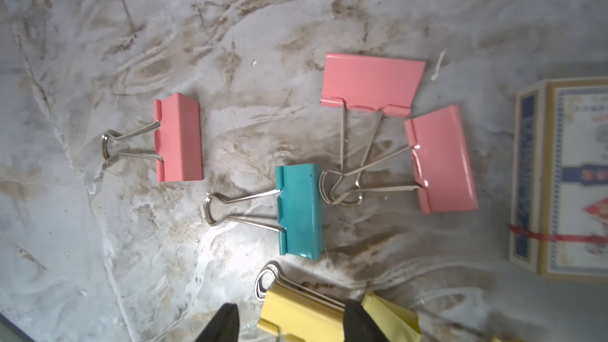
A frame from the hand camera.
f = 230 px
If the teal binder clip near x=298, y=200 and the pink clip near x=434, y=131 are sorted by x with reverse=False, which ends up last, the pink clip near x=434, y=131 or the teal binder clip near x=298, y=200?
The pink clip
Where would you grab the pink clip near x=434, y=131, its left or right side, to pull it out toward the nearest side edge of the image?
Right
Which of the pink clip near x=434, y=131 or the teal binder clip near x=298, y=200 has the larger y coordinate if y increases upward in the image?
The pink clip
